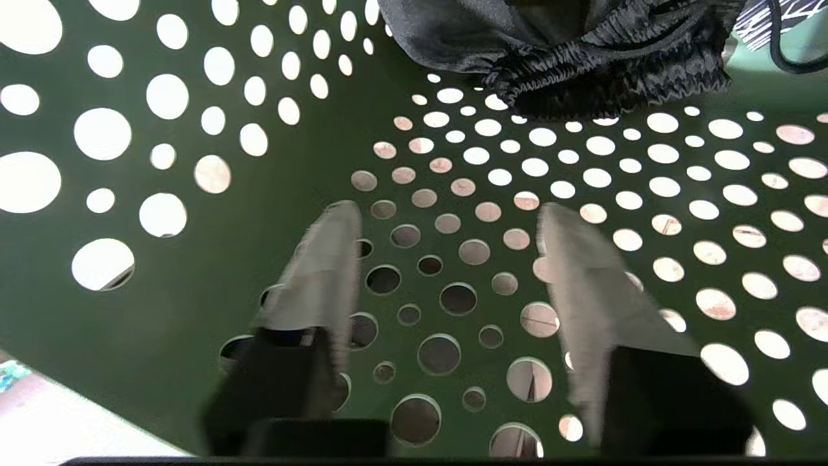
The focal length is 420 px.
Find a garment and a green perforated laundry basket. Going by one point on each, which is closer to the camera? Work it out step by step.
Garment: pixel (619, 57), depth ≈ 25.5 cm
Green perforated laundry basket: pixel (205, 117), depth ≈ 19.6 cm
Depths: 19.6 < 25.5
Closer to the camera: green perforated laundry basket
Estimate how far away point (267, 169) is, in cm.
22.7
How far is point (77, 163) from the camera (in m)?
0.151
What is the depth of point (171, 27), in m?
0.171
